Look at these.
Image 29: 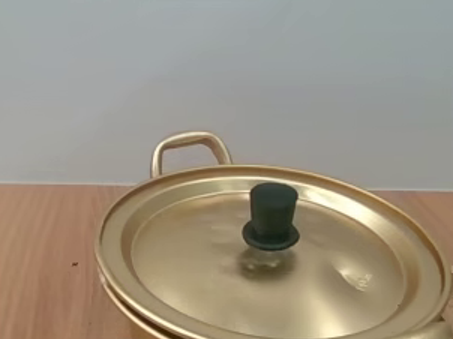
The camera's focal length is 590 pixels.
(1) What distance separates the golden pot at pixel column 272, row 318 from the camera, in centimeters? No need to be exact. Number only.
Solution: 24
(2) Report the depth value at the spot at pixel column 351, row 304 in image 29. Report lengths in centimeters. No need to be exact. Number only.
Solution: 25
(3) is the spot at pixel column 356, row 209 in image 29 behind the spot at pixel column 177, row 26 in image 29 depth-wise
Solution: nope
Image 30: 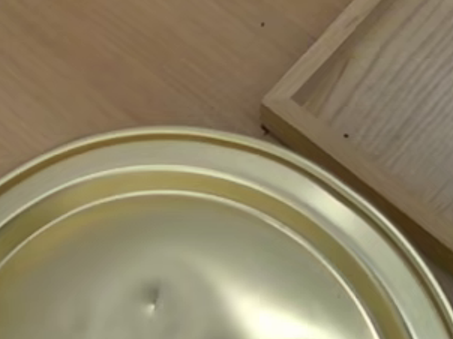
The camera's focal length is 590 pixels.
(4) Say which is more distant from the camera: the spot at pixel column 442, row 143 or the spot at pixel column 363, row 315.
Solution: spot at pixel column 442, row 143
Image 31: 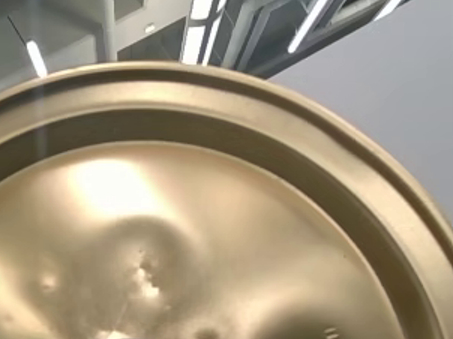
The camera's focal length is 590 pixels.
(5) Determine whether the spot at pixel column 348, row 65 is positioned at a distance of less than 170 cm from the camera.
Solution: yep
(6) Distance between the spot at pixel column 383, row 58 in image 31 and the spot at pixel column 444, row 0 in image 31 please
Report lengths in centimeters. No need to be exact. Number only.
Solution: 11
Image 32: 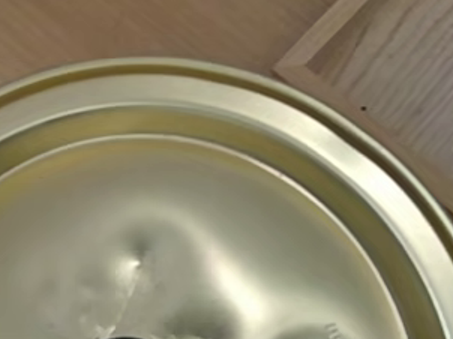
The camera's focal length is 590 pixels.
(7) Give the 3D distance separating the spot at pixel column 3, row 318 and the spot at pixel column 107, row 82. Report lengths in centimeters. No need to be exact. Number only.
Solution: 7
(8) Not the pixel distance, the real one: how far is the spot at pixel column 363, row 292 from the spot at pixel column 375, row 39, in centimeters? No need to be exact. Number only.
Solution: 12
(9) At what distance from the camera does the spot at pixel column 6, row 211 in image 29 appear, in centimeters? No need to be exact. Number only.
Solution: 44
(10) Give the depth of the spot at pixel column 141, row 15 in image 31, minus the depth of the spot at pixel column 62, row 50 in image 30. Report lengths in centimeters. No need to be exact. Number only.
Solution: 282
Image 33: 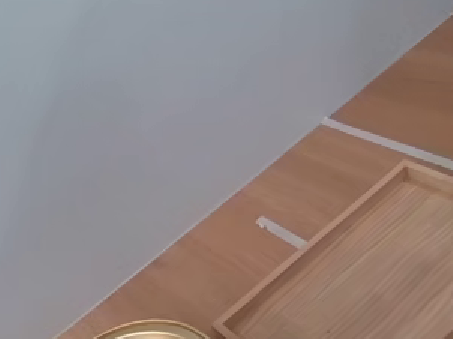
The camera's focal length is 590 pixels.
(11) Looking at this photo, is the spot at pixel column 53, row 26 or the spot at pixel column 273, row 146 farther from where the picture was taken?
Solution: spot at pixel column 273, row 146
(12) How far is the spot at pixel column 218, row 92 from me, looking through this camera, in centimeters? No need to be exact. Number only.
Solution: 64
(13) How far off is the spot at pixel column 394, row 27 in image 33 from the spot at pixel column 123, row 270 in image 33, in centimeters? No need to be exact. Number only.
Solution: 46
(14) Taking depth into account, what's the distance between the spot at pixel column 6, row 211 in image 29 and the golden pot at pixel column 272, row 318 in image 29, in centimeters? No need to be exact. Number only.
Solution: 28
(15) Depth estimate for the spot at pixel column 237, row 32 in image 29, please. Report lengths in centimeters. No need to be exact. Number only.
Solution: 45
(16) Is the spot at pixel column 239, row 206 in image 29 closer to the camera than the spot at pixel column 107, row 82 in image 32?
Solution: nope
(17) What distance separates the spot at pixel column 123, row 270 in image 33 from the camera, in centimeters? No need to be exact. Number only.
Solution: 64
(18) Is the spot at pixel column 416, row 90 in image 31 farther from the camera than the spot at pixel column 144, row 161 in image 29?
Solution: yep
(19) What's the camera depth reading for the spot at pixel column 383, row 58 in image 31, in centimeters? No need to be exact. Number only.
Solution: 73
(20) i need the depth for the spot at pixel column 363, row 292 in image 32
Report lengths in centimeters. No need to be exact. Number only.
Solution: 14
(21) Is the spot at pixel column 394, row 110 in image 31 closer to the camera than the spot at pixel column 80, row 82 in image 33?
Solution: nope
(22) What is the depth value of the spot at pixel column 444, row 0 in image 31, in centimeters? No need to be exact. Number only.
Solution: 76
